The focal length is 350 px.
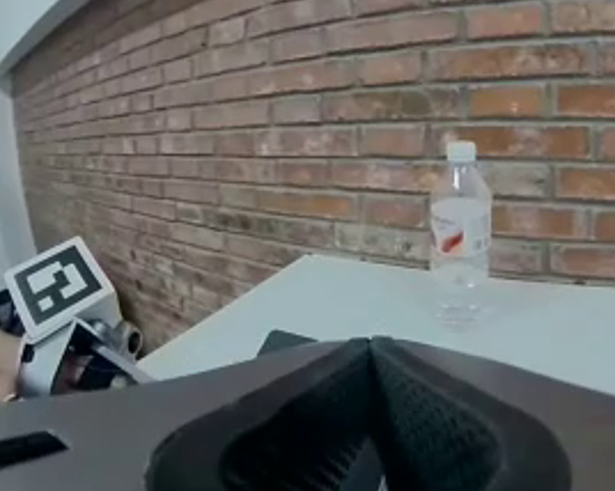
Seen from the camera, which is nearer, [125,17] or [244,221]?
[244,221]

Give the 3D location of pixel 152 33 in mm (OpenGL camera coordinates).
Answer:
(-433, 536, -790)

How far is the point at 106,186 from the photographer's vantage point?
45.87 inches

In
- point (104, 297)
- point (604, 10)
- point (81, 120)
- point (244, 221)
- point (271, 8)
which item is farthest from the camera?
point (81, 120)

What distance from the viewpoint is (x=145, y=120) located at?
90.5 cm

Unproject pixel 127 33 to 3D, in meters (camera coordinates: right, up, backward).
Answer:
(-0.553, 0.586, -0.858)

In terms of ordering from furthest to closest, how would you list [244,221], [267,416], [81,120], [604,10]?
[81,120] > [244,221] > [604,10] > [267,416]

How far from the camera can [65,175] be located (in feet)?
4.608

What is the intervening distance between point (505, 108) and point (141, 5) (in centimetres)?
96.7

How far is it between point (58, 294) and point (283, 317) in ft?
1.041

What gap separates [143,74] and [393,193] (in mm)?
773

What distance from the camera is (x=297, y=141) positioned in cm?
63.2

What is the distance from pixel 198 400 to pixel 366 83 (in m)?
0.537

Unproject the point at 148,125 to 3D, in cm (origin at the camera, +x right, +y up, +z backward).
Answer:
(-45.3, 31.6, -90.5)

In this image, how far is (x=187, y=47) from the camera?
28.65 inches

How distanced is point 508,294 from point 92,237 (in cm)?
148.9

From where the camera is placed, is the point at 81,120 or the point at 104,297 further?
the point at 81,120

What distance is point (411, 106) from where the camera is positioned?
486mm

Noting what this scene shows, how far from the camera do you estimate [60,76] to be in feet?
4.007

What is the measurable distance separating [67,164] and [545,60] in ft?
5.564

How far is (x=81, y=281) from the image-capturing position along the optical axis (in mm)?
230

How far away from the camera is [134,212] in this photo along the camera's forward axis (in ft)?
3.562

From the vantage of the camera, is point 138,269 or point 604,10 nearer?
point 604,10
